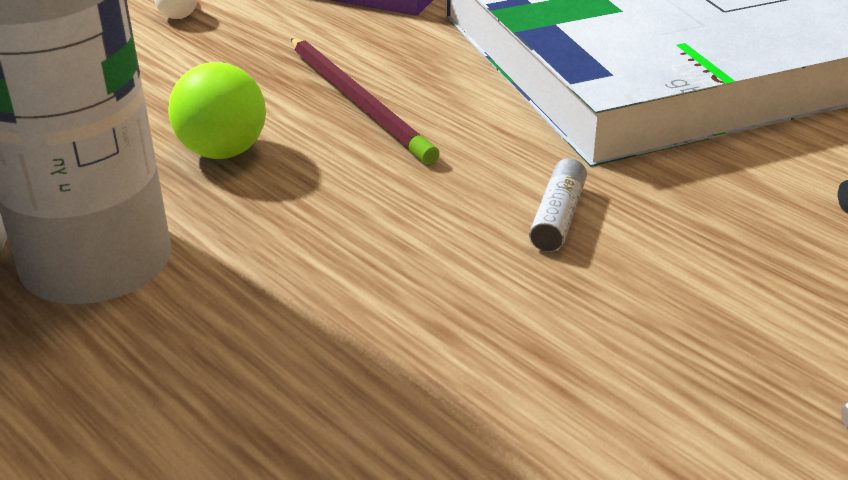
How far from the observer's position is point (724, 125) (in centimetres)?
50.9

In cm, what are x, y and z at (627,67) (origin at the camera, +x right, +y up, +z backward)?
(9.4, 7.9, -50.6)

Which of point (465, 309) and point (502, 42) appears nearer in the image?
point (465, 309)

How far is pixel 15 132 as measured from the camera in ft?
1.221

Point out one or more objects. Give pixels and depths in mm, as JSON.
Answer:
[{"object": "pencil", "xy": [368, 103], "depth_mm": 523}, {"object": "ball", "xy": [217, 110], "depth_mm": 470}]

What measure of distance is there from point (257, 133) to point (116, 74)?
0.115 meters

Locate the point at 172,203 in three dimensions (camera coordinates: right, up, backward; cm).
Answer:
(-10.8, 1.6, -47.0)

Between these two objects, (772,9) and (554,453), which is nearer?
(554,453)

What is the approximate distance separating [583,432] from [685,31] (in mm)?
252

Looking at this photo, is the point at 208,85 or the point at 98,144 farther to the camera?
the point at 208,85

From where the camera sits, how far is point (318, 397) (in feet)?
1.229

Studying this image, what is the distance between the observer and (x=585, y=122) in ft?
1.604

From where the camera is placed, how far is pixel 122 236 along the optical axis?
0.407 metres

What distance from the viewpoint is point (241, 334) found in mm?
401

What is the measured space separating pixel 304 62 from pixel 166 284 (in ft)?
0.619

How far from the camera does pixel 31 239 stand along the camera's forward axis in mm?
401

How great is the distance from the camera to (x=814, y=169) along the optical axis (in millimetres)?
486

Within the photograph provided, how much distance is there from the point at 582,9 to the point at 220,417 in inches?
11.74
